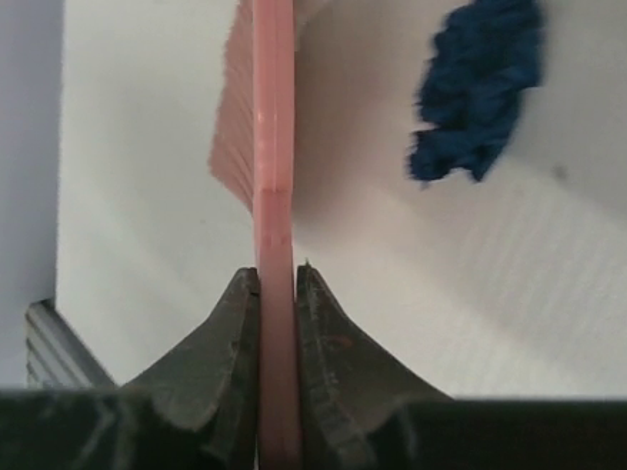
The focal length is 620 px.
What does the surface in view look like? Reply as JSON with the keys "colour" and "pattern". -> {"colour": "white", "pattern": "plain"}
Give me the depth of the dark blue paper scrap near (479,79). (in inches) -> 7.0 in.
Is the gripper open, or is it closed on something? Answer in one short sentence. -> The gripper is closed on a long pink handle.
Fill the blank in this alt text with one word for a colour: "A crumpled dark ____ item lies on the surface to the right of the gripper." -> Blue
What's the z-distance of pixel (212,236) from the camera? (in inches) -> 11.5 in.
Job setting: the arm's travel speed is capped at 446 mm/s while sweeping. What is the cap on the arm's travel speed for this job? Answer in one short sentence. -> The travel speed is capped at 446 mm/s.
